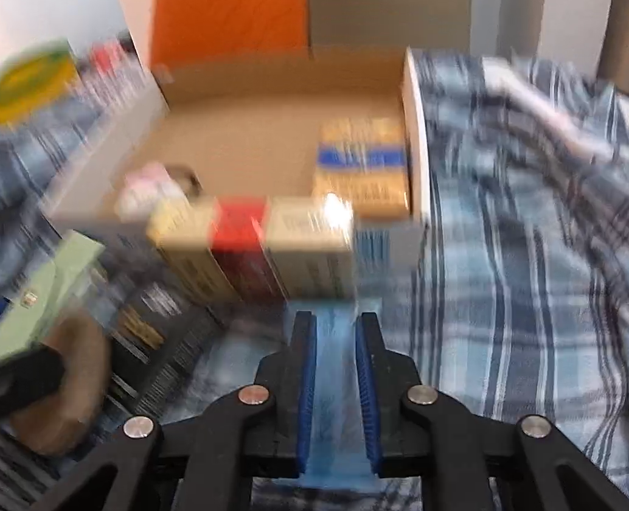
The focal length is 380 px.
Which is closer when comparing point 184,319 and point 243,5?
point 184,319

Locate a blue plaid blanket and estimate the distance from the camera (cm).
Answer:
(543, 246), 17.5 cm

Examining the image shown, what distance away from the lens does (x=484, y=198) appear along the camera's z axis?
21.0 centimetres

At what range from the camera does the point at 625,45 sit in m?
0.76

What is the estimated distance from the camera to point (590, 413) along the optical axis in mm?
118

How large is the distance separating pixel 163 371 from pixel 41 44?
3145 millimetres

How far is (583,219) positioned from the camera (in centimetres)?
18.3

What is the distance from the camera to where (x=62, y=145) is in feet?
0.94

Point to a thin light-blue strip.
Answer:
(334, 404)

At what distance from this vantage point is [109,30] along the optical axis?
2481 mm

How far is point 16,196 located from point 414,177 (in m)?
0.31

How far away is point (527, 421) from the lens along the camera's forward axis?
64 mm

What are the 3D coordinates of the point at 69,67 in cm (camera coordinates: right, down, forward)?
(-31.4, -22.8, 35.2)

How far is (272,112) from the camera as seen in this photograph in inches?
11.71

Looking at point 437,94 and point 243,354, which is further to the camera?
point 437,94

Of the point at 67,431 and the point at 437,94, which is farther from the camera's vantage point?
the point at 437,94

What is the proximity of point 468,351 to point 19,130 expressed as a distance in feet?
1.48

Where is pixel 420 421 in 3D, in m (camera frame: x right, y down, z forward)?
(0.022, 0.036, 0.072)

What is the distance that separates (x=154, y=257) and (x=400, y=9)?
94.8 cm
